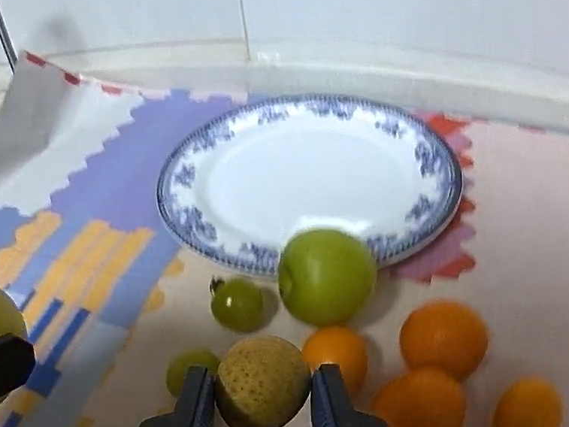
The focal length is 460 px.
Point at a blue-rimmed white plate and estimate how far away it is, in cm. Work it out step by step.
Position in the image: (436, 172)
Endpoints: (155, 196), (461, 170)
Apparent span = sqrt((461 - 155)^2 + (196 - 170)^2) = 307 px
Physical span ≈ 21.9 cm
Distance = focal length * physical span / apparent span = 460 * 21.9 / 307 = 32.8 cm
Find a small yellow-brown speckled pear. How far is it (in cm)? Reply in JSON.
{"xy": [263, 386], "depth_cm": 11.4}
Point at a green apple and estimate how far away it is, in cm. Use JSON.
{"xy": [326, 277], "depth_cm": 20.7}
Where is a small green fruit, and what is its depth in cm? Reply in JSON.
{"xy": [237, 304], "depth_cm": 23.6}
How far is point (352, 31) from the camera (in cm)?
37.0
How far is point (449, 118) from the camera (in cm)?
36.9
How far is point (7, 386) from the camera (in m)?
0.126
